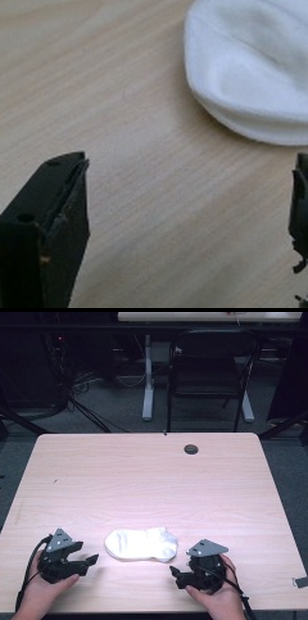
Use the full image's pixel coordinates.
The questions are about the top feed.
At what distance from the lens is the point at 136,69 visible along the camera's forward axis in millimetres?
161

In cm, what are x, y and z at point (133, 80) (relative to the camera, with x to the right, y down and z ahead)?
(-0.8, -2.9, 15.8)

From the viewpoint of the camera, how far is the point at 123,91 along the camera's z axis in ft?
0.51

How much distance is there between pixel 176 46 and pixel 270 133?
0.185 ft

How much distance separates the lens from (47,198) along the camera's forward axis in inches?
2.95

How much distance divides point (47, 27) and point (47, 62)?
2.0 centimetres

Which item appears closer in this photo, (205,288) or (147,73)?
(205,288)

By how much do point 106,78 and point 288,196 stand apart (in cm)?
8.2

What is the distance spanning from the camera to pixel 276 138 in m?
0.14

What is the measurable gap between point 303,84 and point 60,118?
0.09 meters

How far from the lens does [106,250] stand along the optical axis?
0.12 m

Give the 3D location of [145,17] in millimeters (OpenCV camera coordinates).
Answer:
(-4, -61, 177)

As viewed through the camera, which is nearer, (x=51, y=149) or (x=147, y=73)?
(x=51, y=149)

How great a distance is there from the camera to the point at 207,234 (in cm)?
12.7

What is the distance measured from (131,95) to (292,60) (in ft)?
0.22

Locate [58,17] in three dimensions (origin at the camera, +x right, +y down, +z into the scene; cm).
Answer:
(-4.1, -5.9, 17.2)

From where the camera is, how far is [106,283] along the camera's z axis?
0.12 metres

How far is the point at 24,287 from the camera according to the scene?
6.8 cm

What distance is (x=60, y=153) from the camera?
0.454ft

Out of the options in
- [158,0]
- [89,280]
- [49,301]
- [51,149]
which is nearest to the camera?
[49,301]

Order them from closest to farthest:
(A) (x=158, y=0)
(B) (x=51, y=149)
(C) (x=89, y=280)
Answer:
(C) (x=89, y=280)
(B) (x=51, y=149)
(A) (x=158, y=0)

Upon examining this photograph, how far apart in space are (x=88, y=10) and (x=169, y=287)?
12.4 centimetres

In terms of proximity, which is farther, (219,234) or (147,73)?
(147,73)
